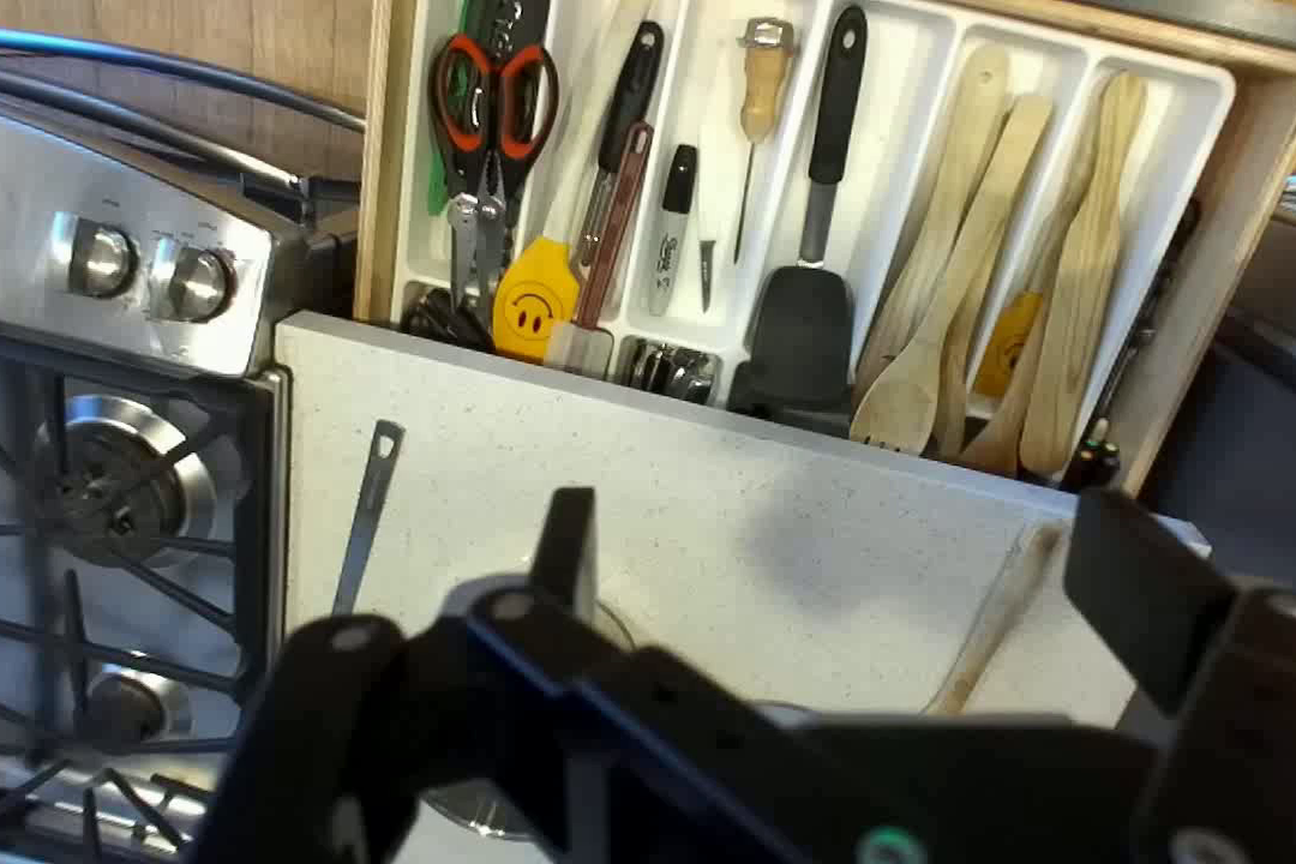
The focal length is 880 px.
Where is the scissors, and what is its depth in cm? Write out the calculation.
Location: (496, 112)
Endpoints: (464, 305), (498, 65)
Apparent size = √((498 - 464)² + (305 - 65)²) = 242 px
Actual size ≈ 18.2 cm
Depth = focal length × actual size / apparent size = 880 × 18.2 / 242 = 66.2 cm
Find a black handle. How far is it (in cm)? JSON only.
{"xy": [847, 40], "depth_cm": 61.9}
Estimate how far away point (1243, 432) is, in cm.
61.7
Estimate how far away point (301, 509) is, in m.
0.676
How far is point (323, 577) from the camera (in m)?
0.699
